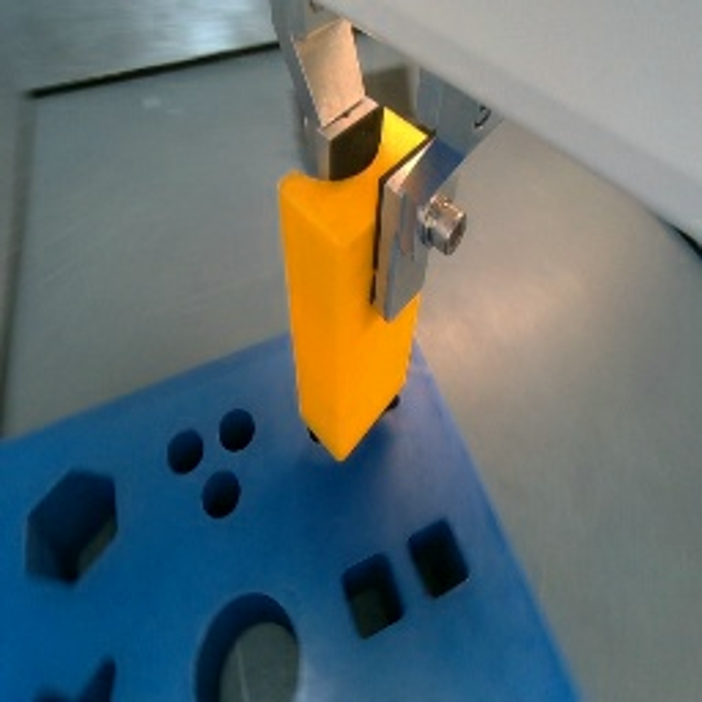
Operator: how far is the spot at column 692, row 431 from the spot at column 23, row 549 in real life
Report lengths in mm. Tell me briefly.
Robot: About 387 mm, straight-line.
Operator: how far is the spot at column 448, row 585 from the spot at column 86, row 64 in real life
Report lengths in mm. Tell me briefly.
Robot: About 502 mm, straight-line.
Operator: how far is the spot at column 286, row 42 from the spot at column 429, row 426 in real life
Report lengths in mm. Tell me briefly.
Robot: About 156 mm, straight-line.
Operator: Hey, which is nearer the camera, the spot at column 448, row 585 or the spot at column 86, row 64? Tell me briefly.
Robot: The nearer one is the spot at column 448, row 585.
Operator: From where this photo was taken, how far away is the spot at column 286, row 42 (mm)? Tell me briefly.
Robot: The camera is 110 mm from the spot at column 286, row 42.
Operator: What's the distance from my viewpoint to the spot at column 429, row 489 (mm)? Tell me briefly.
Robot: Roughly 208 mm.
